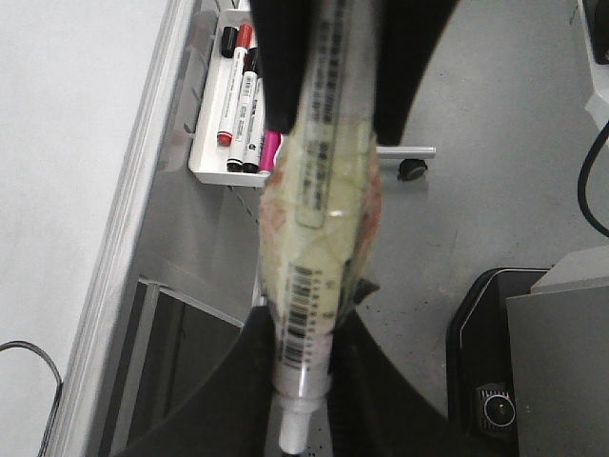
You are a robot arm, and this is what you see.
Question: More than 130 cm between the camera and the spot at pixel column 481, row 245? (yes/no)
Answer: no

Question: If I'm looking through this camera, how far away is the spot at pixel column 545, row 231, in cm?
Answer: 102.8 cm

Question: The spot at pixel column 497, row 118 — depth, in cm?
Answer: 115.2 cm

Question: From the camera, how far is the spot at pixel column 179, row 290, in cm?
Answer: 41.1 cm

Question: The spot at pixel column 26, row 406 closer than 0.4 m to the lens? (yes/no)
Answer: yes

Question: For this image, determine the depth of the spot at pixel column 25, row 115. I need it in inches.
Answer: 9.7 in

